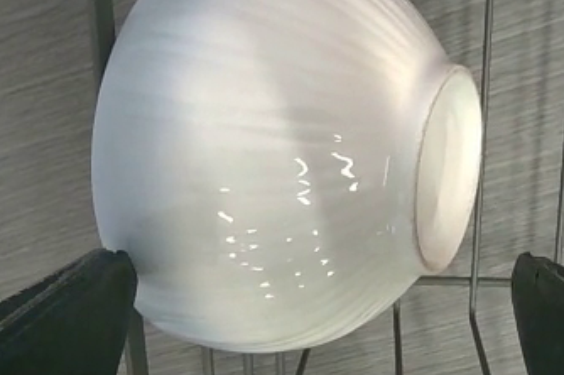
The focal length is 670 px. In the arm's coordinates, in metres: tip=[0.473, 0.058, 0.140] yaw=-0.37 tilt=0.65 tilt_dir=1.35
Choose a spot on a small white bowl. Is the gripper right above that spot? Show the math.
Small white bowl: at (287, 149)
Where the gripper would land: (321, 267)
Error right in the picture ≈ -0.006 m
Error up in the picture ≈ 0.028 m
Picture right, in the arm's axes = (cos(yaw), sin(yaw)) = (cos(-0.37), sin(-0.37)) = (0.932, -0.362)
Picture up, in the arm's axes = (-sin(yaw), cos(yaw)) = (0.362, 0.932)
Move = error right × picture right + error up × picture up = -0.006 × (0.932, -0.362) + 0.028 × (0.362, 0.932) = (0.005, 0.028) m
Target = tip + move = (0.473, 0.058) + (0.005, 0.028) = (0.478, 0.086) m
Distance to move = √(0.005² + 0.028²) = 0.028 m
Lined up (within 0.02 m)? 0.028 ≥ 0.02, so no
